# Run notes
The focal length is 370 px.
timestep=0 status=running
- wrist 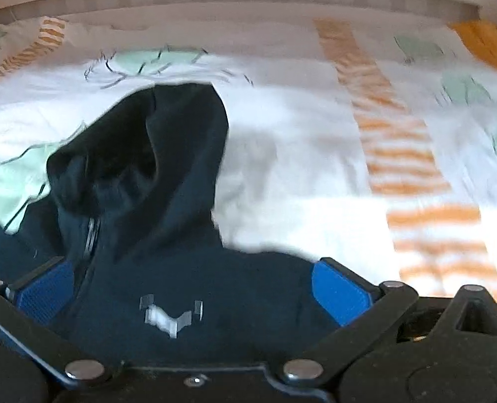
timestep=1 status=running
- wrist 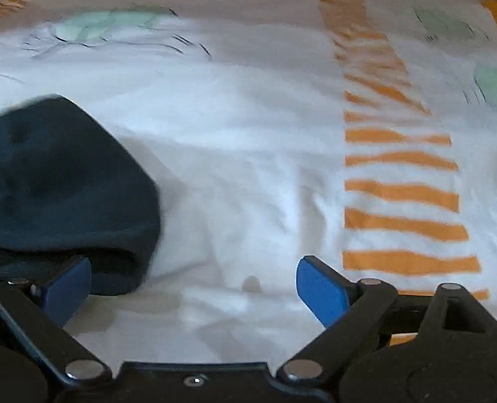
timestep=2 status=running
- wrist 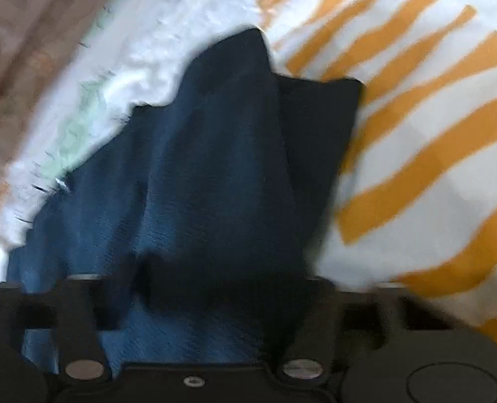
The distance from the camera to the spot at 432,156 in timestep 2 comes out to five inches.
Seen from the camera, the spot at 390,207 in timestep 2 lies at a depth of five inches.
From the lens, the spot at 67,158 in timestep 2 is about twenty inches away.
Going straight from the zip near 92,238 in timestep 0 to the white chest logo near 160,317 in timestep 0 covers four inches.
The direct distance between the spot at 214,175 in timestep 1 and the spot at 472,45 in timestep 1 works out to twenty-three inches.
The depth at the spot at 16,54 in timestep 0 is thirty-three inches.
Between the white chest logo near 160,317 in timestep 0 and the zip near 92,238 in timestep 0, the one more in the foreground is the white chest logo.
